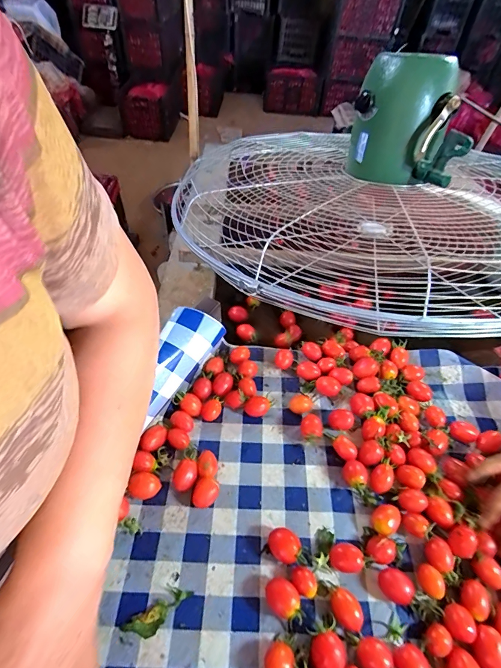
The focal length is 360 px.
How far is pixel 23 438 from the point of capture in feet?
0.577

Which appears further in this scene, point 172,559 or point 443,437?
point 443,437

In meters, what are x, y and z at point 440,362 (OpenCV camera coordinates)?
(0.261, 0.039, 0.496)

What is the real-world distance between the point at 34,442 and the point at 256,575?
0.841 ft

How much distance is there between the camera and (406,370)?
49.0cm

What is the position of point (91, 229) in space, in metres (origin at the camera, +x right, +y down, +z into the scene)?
(-0.097, -0.064, 0.219)

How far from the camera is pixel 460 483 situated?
390 millimetres

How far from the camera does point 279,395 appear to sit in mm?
471

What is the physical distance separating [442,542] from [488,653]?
0.081 metres

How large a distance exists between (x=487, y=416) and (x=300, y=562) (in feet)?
1.012

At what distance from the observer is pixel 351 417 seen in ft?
1.416

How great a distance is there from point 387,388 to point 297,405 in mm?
125

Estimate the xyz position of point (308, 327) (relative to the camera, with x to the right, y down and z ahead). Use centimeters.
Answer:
(10.1, -1.2, 62.7)

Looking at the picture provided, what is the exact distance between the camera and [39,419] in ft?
0.595

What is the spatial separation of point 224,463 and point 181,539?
8.5cm

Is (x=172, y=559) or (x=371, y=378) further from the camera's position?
(x=371, y=378)

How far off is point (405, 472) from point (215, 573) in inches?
8.70

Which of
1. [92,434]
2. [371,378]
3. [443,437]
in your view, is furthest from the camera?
[371,378]

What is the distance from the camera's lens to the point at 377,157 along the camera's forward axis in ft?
2.015

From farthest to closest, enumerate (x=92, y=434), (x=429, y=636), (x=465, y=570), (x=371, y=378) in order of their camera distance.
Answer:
1. (x=371, y=378)
2. (x=465, y=570)
3. (x=429, y=636)
4. (x=92, y=434)

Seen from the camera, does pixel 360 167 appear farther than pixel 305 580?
Yes

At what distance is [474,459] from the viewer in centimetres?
40.5

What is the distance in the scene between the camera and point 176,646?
0.297 metres
